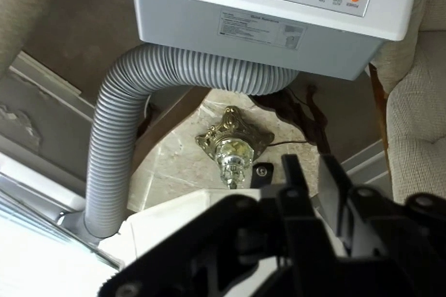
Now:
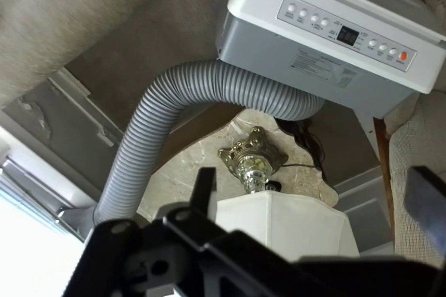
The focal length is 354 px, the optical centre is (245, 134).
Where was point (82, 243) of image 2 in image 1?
[83, 246]
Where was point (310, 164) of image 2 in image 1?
[302, 140]
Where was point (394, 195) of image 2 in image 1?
[391, 167]
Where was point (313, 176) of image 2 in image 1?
[308, 152]
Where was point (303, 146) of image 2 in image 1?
[291, 120]
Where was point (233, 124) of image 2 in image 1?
[203, 107]
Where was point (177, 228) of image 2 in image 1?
on the gripper
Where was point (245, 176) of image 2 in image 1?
[223, 163]
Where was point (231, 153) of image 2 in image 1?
[207, 139]
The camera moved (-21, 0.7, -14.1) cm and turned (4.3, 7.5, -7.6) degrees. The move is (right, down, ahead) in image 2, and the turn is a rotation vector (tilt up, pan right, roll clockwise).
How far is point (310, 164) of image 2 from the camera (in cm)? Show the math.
Same point in image 1: (302, 140)
Lens distortion: small
Corrected for the turn = (302, 140) rotated by (-4.3, -7.5, 7.6) degrees = (252, 171)
Parallax in x = 252 − 310 = -58 px
Pixels from centre = 252 − 245 = 7 px
Depth = (focal length × move right − pixels from centre × move ahead) ÷ parallax = (354 × (-21) − 7 × (-14.1)) ÷ (-58) = (-7434 − (-98.7)) ÷ (-58) = -7335.3 ÷ (-58) = 126.5 cm
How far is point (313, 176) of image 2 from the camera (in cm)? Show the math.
Same point in image 1: (308, 152)
Lens distortion: small
Corrected for the turn = (308, 152) rotated by (-4.3, -7.5, 7.6) degrees = (257, 183)
Parallax in x = 257 − 313 = -56 px
Pixels from centre = 257 − 245 = 12 px
Depth = (focal length × move right − pixels from centre × move ahead) ÷ parallax = (354 × (-21) − 12 × (-14.1)) ÷ (-56) = (-7434 − (-169.2)) ÷ (-56) = -7264.8 ÷ (-56) = 129.7 cm
